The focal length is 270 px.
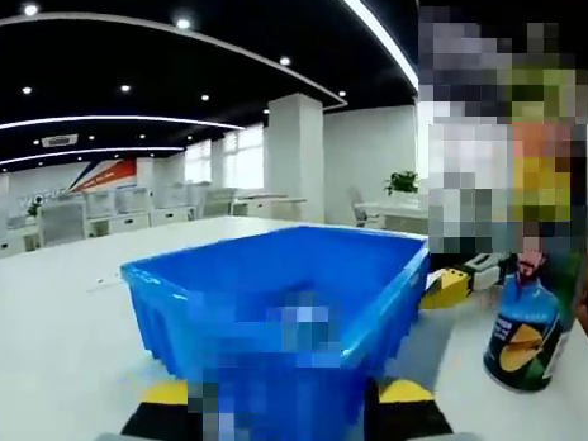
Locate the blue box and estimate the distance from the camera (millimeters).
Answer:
[279, 306], 260 millimeters

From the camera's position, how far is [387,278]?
0.852 feet

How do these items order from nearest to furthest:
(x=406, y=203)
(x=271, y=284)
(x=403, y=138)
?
(x=271, y=284)
(x=406, y=203)
(x=403, y=138)

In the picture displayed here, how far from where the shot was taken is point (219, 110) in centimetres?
514.1

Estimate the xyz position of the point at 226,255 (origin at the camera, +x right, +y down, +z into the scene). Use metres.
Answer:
(-0.058, 0.029, 0.223)

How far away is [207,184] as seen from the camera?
2687 millimetres

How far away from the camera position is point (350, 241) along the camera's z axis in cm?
28.6

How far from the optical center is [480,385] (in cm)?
11.9

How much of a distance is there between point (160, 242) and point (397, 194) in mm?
2525

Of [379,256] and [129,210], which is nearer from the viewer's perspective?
[379,256]

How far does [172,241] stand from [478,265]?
2.122ft

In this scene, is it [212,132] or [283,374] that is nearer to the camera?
[283,374]

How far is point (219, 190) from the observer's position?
2717 millimetres

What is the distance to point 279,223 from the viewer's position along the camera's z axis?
0.930 metres

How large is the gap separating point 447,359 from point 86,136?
7.114 meters

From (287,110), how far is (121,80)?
284.9 cm

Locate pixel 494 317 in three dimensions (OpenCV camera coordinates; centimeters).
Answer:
(21.2, 9.3, 20.7)

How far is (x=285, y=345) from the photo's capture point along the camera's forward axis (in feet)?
0.240

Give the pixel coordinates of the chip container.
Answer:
[529,325]
